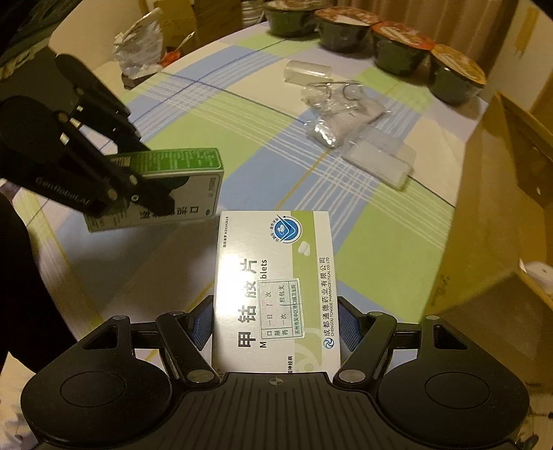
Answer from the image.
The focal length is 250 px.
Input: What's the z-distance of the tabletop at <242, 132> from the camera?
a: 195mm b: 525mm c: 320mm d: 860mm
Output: c
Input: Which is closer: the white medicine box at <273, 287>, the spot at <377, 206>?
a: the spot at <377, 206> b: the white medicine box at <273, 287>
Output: b
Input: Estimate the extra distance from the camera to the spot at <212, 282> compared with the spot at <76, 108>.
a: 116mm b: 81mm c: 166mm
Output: a
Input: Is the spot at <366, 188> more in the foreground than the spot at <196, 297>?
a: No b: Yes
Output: a
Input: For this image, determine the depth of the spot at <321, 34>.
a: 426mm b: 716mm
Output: a
